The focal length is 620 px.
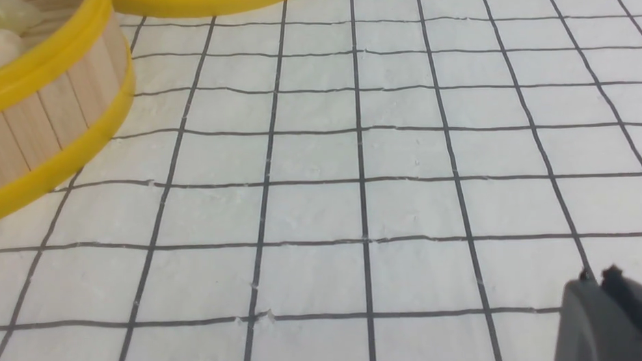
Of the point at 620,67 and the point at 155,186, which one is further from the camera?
the point at 620,67

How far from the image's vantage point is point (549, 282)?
0.846 feet

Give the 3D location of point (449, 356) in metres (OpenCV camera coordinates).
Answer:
(0.049, 0.068, 0.236)

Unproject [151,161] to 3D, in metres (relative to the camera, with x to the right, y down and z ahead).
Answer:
(-0.088, -0.010, 0.329)

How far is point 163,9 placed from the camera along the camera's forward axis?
0.43 metres

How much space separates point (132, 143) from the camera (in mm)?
340

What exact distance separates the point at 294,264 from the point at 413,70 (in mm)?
164

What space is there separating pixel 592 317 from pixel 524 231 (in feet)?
0.64

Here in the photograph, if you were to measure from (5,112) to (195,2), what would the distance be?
181 mm

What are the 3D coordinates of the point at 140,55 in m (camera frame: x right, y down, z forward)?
(-0.114, -0.079, 0.403)

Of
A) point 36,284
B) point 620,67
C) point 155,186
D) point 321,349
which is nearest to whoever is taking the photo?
point 321,349

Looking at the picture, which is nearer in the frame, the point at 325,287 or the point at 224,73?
the point at 325,287

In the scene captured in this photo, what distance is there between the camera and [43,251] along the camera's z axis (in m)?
0.29

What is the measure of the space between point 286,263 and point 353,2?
0.785 ft

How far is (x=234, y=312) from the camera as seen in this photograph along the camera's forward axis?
0.846 feet

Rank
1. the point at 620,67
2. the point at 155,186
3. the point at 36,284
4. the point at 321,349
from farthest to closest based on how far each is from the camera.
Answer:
the point at 620,67
the point at 155,186
the point at 36,284
the point at 321,349

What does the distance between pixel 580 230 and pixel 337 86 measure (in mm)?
162

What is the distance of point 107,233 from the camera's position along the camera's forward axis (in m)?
0.29

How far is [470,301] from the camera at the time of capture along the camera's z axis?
0.25 metres

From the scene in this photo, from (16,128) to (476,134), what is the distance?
225 millimetres

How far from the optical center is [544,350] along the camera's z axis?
23.5 cm

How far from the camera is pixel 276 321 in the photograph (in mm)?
254

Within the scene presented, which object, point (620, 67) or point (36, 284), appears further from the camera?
point (620, 67)
